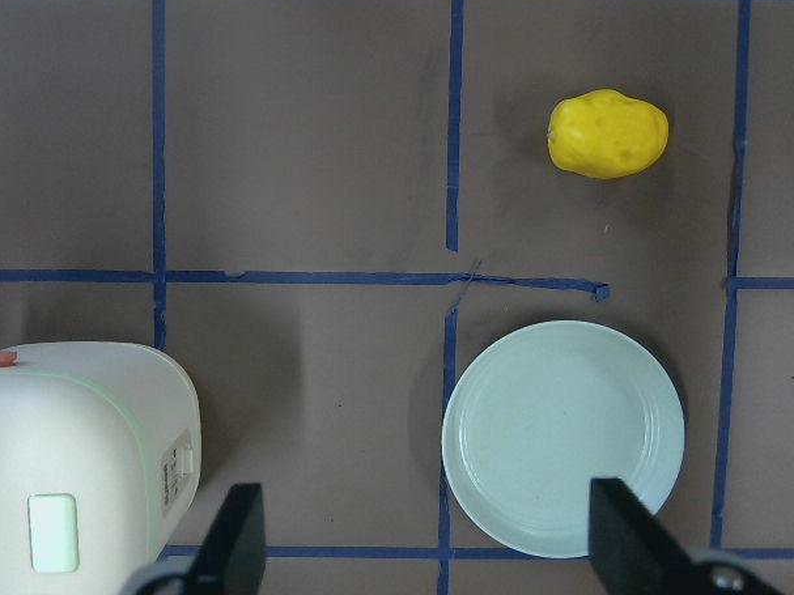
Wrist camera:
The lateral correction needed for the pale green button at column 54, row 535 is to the left.
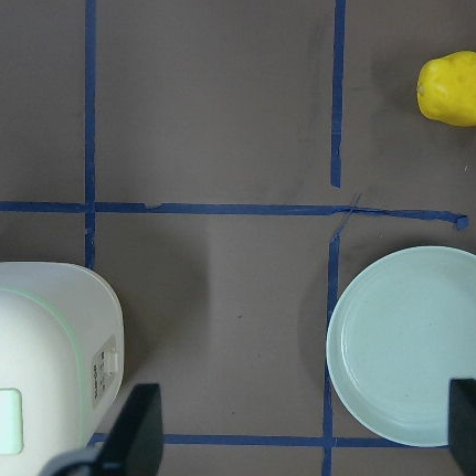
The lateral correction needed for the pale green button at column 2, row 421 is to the left.
